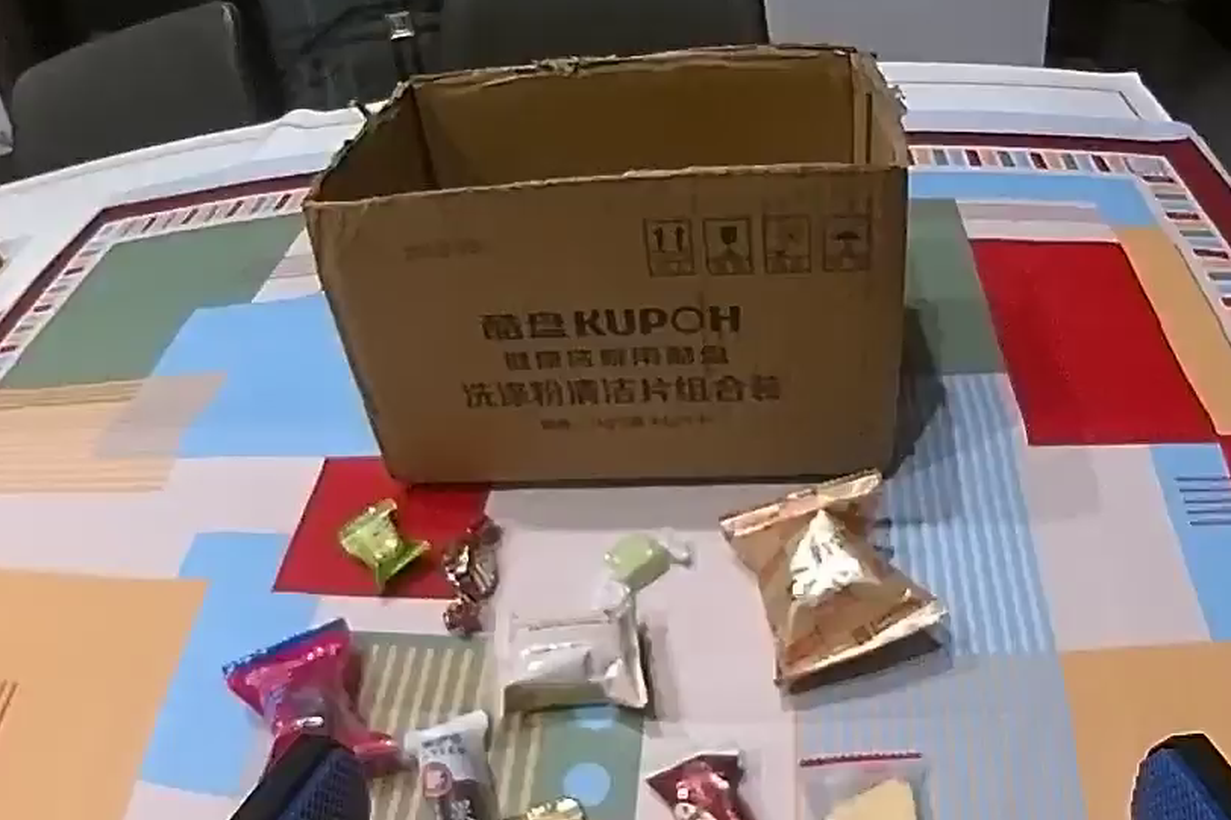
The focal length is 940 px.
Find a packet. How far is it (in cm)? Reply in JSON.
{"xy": [833, 605], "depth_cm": 33.8}
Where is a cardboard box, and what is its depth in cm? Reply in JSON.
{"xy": [581, 269], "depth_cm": 33.9}
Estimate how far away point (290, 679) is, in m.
0.32
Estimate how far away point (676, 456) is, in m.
0.41
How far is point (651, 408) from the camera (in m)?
0.39
